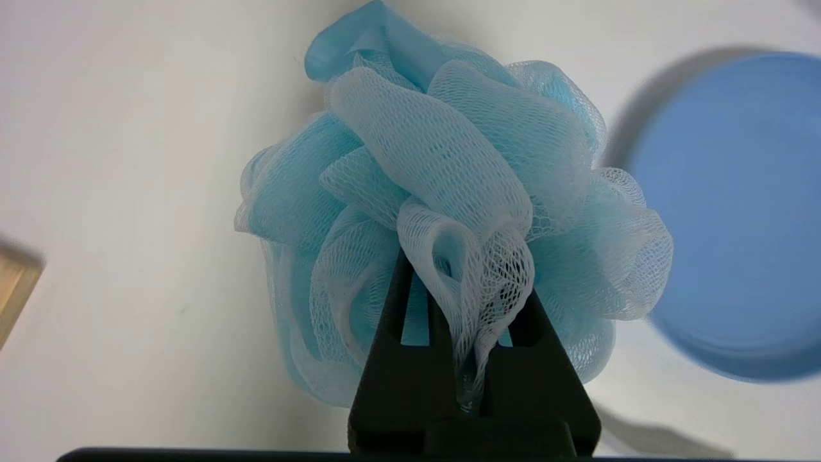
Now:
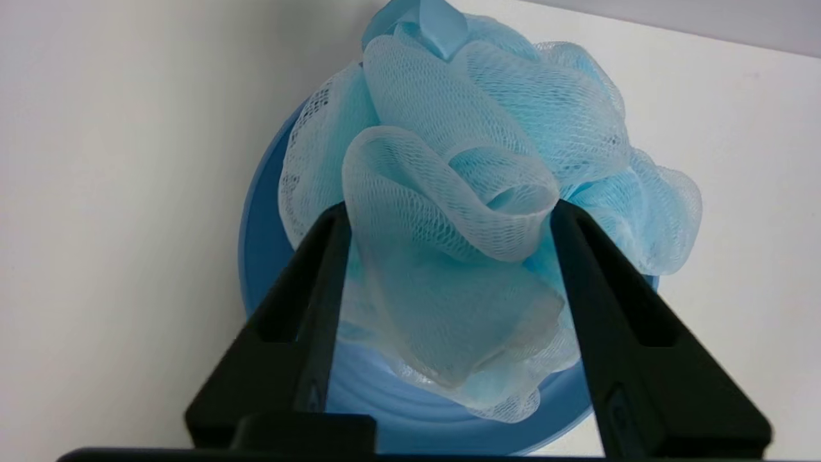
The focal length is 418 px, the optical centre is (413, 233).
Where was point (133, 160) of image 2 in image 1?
[540, 52]
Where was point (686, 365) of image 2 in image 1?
on the gripper
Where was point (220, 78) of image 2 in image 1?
[623, 21]
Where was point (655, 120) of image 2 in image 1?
out of view
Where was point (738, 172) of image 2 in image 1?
out of view
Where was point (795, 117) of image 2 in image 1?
out of view
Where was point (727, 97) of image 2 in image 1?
out of view
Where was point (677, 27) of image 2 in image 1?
out of view
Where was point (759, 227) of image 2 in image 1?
out of view
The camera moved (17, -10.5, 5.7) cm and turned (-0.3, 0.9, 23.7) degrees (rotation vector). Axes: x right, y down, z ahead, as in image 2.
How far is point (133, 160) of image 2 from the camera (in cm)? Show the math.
In image 1: (540, 52)
Lens distortion: small
Without the rotation = (540, 52) rotated by (0.3, -0.9, -23.7) degrees = (450, 16)
Parallax in x = 450 - 133 = 317 px
Pixels from centre = 450 - 413 = 37 px
Depth = (focal length * move right - pixels from centre * move ahead) / parallax = (418 * 17 - 37 * 5.7) / 317 = (7106 - 210.9) / 317 = 6895.1 / 317 = 21.8 cm
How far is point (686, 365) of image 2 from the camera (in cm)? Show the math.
In image 1: it moves with the camera, so can't triangulate
Depth by eye ≈ 7.2 cm
